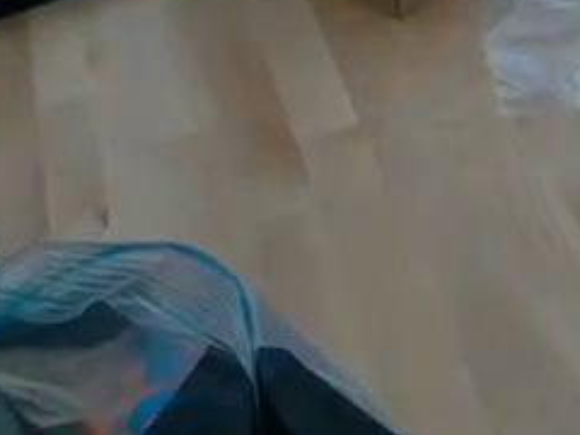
**distance camera the spot at pixel (x=402, y=27)
A. 1.103 m B. 0.560 m**
B. 0.560 m

**which is deeper the spot at pixel (x=177, y=431) or the spot at pixel (x=392, y=276)
A. the spot at pixel (x=392, y=276) B. the spot at pixel (x=177, y=431)**
A. the spot at pixel (x=392, y=276)

**closer one? the spot at pixel (x=375, y=182) / the spot at pixel (x=223, y=421)
A. the spot at pixel (x=223, y=421) B. the spot at pixel (x=375, y=182)**
A. the spot at pixel (x=223, y=421)

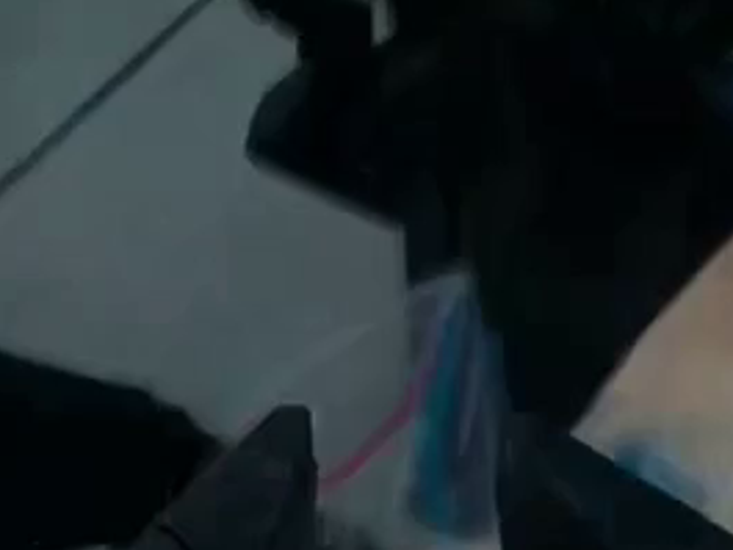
**distance camera the spot at pixel (x=286, y=147)
A. 0.120 m B. 0.224 m**
B. 0.224 m

**which is deeper the spot at pixel (x=723, y=275) or the spot at pixel (x=665, y=230)
A. the spot at pixel (x=665, y=230) B. the spot at pixel (x=723, y=275)**
B. the spot at pixel (x=723, y=275)

**closer one? the spot at pixel (x=479, y=363) / the spot at pixel (x=208, y=53)
A. the spot at pixel (x=479, y=363) B. the spot at pixel (x=208, y=53)**
A. the spot at pixel (x=479, y=363)

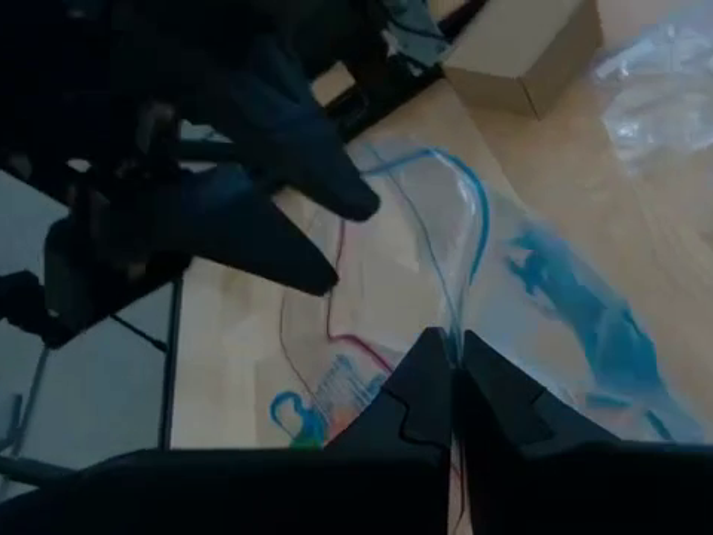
**distance camera the spot at pixel (x=401, y=66)
A. 0.533 m B. 0.889 m**
A. 0.533 m

**which is deeper the spot at pixel (x=477, y=162) or the spot at pixel (x=608, y=168)
A. the spot at pixel (x=477, y=162) B. the spot at pixel (x=608, y=168)**
A. the spot at pixel (x=477, y=162)

**closer one? the spot at pixel (x=580, y=173) / the spot at pixel (x=351, y=190)
A. the spot at pixel (x=351, y=190) B. the spot at pixel (x=580, y=173)**
A. the spot at pixel (x=351, y=190)

